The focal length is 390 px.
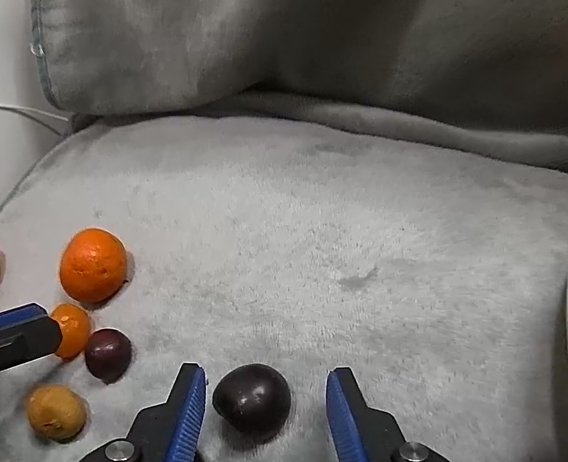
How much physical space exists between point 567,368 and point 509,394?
2.7cm

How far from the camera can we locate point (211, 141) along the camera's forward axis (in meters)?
0.258

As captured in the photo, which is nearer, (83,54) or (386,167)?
(386,167)

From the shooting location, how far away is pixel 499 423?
0.349 feet

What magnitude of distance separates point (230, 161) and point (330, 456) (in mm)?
175

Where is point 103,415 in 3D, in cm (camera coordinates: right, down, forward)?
(-7.9, 8.0, 14.5)

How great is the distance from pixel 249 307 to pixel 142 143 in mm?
185

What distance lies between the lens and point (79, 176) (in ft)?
0.943

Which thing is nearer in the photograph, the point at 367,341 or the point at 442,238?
the point at 367,341

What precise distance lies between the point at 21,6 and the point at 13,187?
0.626 ft

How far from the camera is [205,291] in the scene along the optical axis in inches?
6.93

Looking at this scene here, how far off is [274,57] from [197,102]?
0.078 metres

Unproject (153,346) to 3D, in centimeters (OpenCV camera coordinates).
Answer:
(-5.8, 5.1, 16.4)

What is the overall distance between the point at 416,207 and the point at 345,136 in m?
0.070

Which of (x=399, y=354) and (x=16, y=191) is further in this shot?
(x=16, y=191)

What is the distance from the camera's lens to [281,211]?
19.6 cm

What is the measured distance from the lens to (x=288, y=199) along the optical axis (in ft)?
0.659

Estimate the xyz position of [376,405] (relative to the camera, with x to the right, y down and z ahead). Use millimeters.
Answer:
(33, 59, 123)

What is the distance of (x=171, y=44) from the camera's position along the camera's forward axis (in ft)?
0.799

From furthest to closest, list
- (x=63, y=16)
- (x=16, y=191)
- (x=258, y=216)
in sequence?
(x=16, y=191) → (x=63, y=16) → (x=258, y=216)

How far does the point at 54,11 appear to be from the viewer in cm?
25.3

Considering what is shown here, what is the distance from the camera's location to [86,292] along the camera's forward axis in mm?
181

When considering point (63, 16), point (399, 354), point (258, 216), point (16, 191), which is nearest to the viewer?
point (399, 354)
